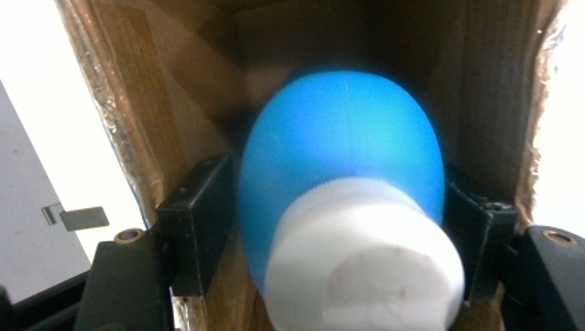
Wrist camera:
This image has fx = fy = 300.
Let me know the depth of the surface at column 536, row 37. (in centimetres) 6.4
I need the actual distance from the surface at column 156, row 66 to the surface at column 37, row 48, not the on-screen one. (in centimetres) 23.1
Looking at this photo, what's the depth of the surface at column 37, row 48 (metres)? 0.238
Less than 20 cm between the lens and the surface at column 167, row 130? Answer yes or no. yes
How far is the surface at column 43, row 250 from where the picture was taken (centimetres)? 106.8
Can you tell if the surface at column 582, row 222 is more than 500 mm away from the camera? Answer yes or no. no
